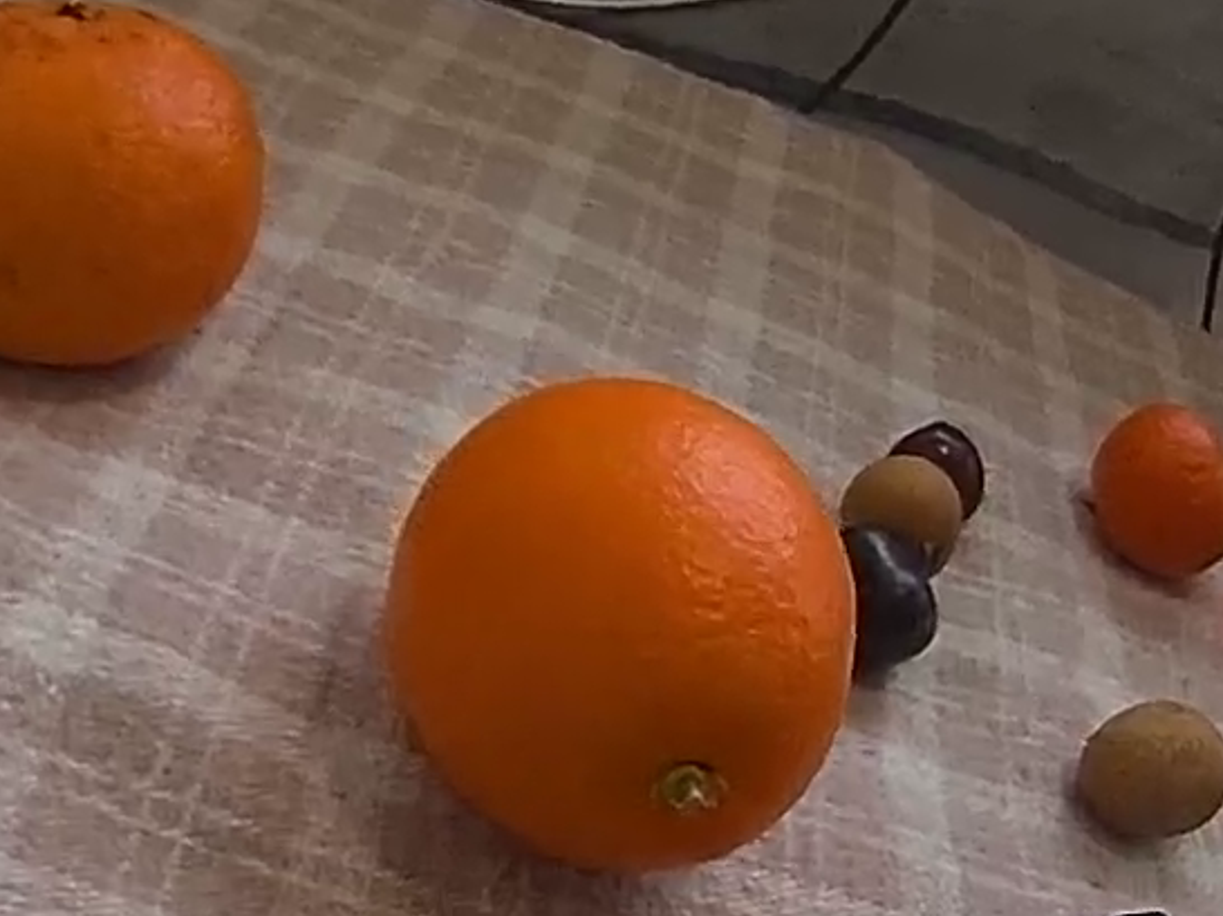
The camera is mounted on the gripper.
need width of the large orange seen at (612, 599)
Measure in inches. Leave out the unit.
2.4

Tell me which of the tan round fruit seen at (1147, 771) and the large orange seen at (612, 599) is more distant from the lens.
tan round fruit

